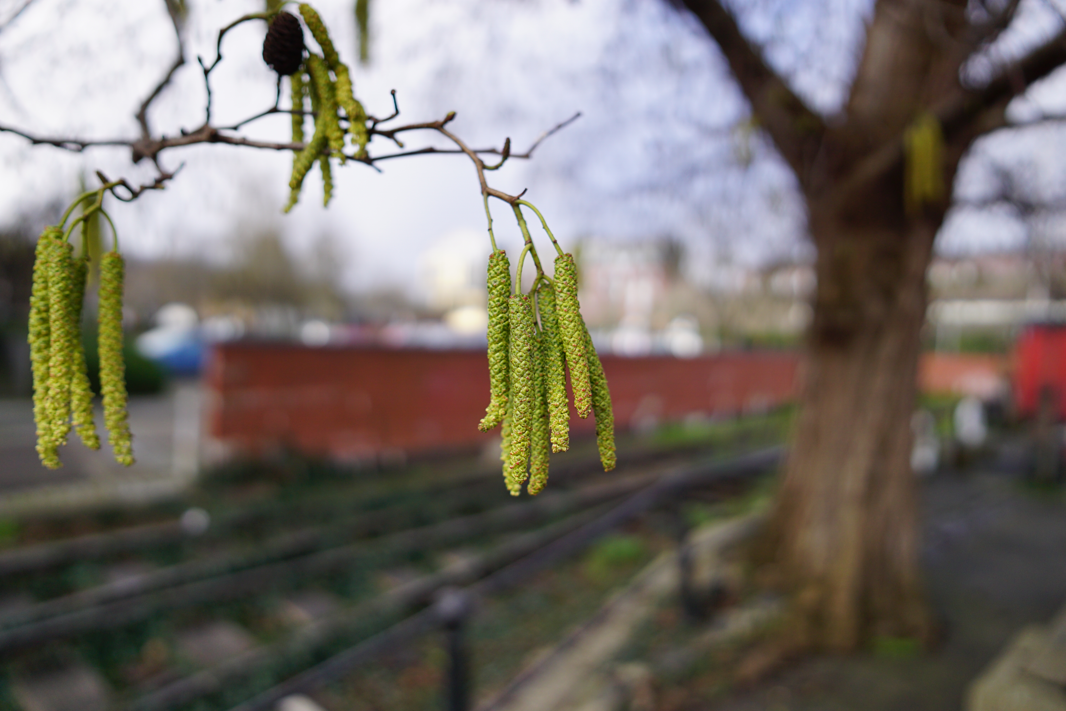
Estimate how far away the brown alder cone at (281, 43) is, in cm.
25.8
